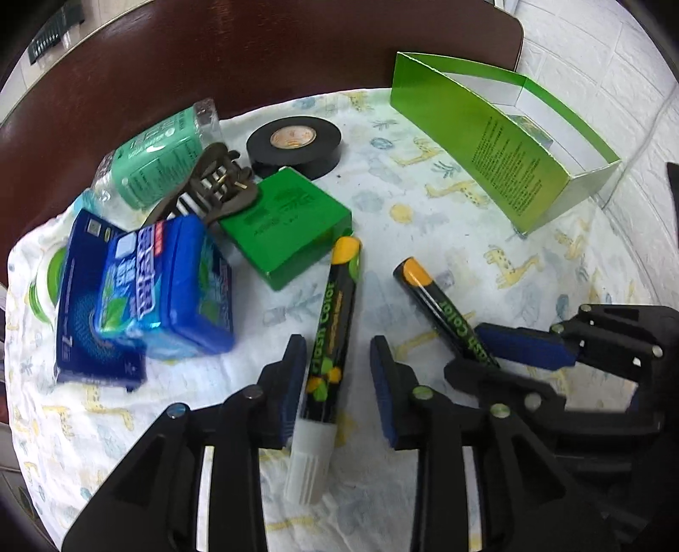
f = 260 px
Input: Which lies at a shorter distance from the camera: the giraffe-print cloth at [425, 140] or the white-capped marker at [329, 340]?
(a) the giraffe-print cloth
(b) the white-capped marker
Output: b
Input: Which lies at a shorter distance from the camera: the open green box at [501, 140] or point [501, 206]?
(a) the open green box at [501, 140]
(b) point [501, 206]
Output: a
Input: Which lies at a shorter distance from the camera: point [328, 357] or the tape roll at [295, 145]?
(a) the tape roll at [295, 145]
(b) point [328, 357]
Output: b
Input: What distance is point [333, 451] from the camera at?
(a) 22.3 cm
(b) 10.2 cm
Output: b
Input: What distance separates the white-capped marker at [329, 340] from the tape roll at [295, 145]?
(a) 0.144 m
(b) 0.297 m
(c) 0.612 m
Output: a
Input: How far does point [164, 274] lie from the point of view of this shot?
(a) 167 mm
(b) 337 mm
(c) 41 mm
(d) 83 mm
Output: d
